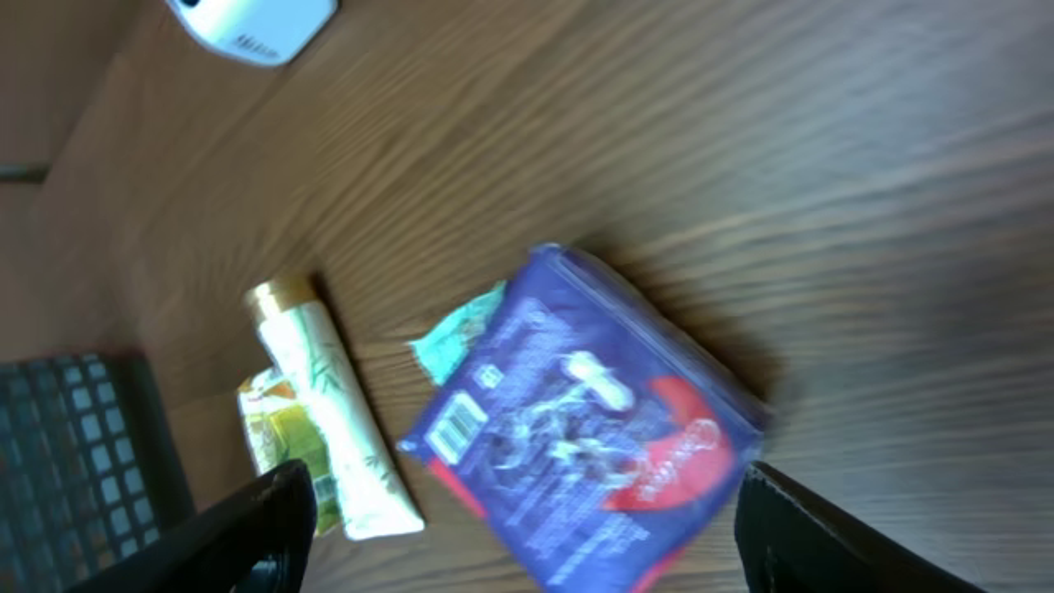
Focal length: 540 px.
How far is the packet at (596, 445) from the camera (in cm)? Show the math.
Real size ≈ 12.5 cm
Opposite edges: (476, 340), (697, 533)
Size in pixels = √((697 − 476)² + (533 − 340)²) = 293 px
Distance = focal length × real size ÷ size in pixels = 540 × 12.5 ÷ 293 = 23.0 cm
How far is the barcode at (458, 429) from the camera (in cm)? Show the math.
Real size ≈ 2.1 cm
Opposite edges: (438, 415), (472, 439)
Size in pixels = √((472 − 438)² + (439 − 415)²) = 42 px
Distance = focal length × real size ÷ size in pixels = 540 × 2.1 ÷ 42 = 27.0 cm
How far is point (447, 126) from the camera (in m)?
0.317
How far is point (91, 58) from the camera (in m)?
0.578
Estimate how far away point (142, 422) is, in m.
0.636
